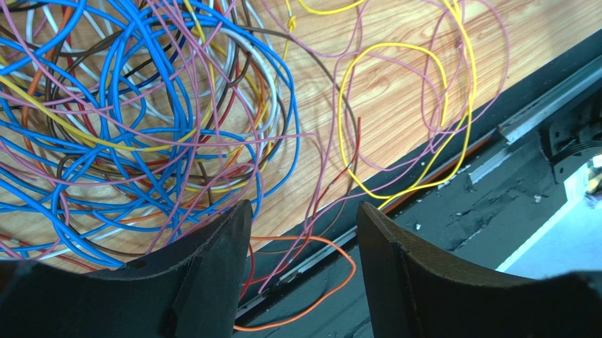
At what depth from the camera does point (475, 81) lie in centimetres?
24.2

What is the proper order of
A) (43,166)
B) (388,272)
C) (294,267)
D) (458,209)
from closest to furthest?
(388,272) < (43,166) < (294,267) < (458,209)

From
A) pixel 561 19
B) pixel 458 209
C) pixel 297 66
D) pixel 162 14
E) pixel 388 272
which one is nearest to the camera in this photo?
pixel 388 272

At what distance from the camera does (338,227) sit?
0.726ft

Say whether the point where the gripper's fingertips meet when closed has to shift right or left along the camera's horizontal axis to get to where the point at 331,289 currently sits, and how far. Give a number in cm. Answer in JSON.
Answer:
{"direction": "right", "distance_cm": 1.9}

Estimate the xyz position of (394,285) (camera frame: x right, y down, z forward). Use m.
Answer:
(0.026, 0.033, 0.088)

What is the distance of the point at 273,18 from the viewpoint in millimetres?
173

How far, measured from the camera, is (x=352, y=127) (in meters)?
0.207

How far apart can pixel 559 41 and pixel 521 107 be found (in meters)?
0.070

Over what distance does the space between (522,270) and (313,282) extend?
0.247 m

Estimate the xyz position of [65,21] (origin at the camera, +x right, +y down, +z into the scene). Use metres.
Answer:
(-0.098, -0.062, 0.124)

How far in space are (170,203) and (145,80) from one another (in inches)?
2.31

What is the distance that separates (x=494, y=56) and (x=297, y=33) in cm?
17.9

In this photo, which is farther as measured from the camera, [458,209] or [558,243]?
[558,243]

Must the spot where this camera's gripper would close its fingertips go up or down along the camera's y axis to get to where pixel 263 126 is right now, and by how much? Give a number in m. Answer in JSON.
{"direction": "up", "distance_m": 0.044}

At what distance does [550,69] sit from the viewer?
0.304m

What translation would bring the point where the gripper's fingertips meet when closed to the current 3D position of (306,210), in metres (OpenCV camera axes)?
(0.001, 0.006, 0.052)

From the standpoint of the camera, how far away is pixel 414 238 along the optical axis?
99 mm

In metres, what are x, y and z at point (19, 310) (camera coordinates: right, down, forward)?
(-0.031, 0.015, 0.033)

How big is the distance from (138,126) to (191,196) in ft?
0.147

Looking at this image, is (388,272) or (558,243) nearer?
(388,272)

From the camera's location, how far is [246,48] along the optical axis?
0.135m

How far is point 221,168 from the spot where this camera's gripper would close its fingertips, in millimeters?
56

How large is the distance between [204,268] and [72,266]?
0.115 metres

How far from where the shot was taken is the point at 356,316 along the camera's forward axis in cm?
23.1

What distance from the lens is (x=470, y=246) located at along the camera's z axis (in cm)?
27.1

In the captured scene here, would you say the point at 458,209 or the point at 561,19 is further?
the point at 561,19
